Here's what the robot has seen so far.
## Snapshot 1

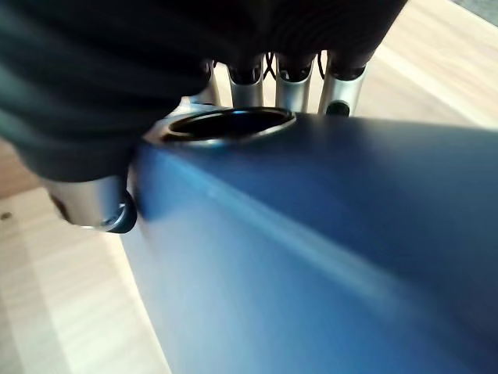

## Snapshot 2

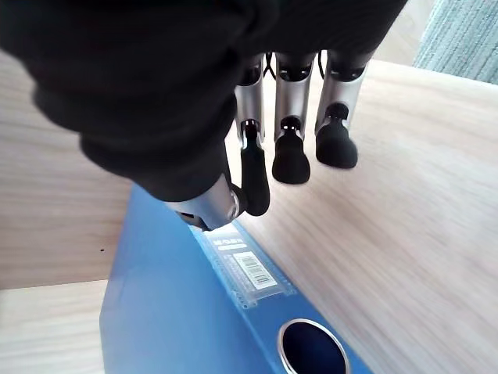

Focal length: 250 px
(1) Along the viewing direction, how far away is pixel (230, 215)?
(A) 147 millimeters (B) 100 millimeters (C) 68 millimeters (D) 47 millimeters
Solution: B
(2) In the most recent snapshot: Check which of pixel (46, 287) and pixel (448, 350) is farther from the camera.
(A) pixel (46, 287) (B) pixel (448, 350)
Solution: A
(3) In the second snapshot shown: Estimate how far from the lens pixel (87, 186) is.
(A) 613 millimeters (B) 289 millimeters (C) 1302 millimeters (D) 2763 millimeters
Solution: B
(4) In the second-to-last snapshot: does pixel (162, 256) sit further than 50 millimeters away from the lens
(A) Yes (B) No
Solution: A
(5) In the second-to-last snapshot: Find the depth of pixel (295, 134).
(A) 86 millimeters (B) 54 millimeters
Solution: A
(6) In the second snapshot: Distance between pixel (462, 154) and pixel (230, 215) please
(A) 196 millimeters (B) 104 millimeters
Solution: B
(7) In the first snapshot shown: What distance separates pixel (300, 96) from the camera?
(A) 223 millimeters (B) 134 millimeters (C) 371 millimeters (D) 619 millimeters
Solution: B
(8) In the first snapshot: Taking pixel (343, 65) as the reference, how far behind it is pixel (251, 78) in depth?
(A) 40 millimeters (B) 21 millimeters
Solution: B
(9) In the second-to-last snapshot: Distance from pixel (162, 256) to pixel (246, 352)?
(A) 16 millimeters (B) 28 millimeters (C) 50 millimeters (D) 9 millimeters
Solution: C
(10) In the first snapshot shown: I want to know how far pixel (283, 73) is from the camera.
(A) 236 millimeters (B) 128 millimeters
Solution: B
